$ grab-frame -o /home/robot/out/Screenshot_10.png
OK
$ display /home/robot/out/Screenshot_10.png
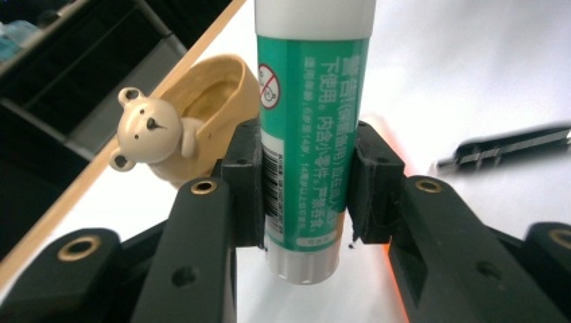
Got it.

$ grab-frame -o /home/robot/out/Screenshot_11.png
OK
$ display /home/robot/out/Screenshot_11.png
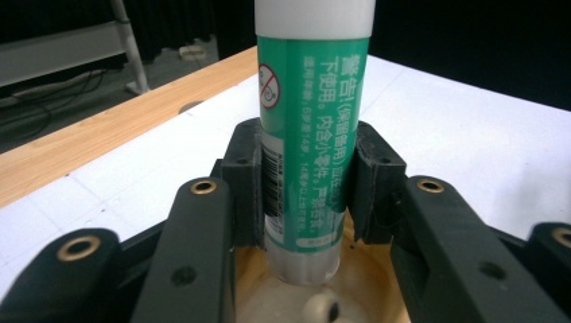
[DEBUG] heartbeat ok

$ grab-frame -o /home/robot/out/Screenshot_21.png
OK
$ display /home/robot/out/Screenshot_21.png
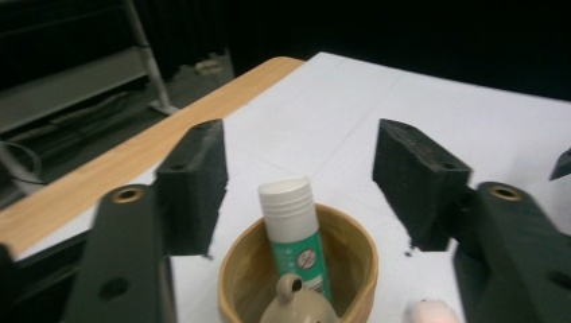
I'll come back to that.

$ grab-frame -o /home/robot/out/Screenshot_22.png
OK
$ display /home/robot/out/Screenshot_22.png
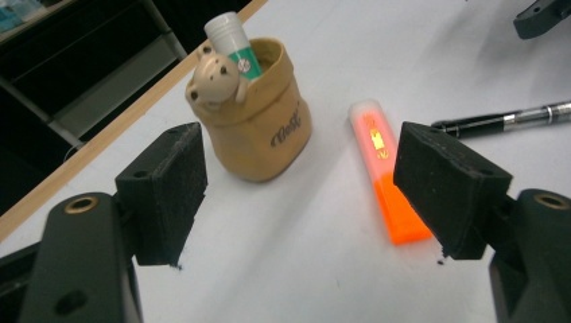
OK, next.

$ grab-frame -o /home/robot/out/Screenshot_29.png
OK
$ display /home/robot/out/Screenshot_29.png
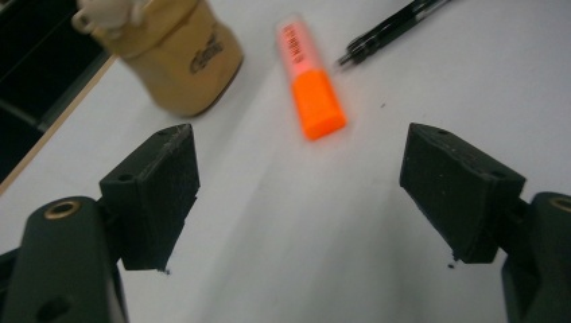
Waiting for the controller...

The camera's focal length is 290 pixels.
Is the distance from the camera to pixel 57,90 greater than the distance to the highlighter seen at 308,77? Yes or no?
yes
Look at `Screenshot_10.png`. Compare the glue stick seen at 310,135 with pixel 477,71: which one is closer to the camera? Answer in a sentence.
The glue stick seen at 310,135 is closest.
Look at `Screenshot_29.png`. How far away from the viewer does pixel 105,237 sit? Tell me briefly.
Somewhere near 64 millimeters.
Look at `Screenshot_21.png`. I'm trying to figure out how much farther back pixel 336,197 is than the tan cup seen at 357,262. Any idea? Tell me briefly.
110 millimeters.
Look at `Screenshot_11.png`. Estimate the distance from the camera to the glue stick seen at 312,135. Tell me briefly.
Somewhere near 80 millimeters.
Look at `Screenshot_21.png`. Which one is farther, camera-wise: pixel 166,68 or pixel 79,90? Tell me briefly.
Pixel 166,68.
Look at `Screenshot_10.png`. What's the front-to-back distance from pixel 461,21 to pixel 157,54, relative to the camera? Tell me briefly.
1433 millimeters behind.
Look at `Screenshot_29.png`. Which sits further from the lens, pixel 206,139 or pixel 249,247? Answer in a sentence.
I think pixel 206,139.
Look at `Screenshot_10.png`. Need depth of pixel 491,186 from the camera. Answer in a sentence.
I'd say 137 millimeters.
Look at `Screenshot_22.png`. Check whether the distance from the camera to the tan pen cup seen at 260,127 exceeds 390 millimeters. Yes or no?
no
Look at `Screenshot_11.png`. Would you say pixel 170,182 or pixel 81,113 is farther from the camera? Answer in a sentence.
Pixel 81,113 is more distant.
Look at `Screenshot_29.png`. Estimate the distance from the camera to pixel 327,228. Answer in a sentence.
I'd estimate 134 millimeters.
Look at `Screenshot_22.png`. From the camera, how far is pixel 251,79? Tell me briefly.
Close to 209 millimeters.
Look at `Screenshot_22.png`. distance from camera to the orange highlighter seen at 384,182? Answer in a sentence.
The camera is 178 millimeters from the orange highlighter seen at 384,182.
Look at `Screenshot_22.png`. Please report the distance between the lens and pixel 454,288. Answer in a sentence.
Pixel 454,288 sits about 143 millimeters away.
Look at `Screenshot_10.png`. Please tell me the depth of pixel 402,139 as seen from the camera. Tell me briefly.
About 175 millimeters.
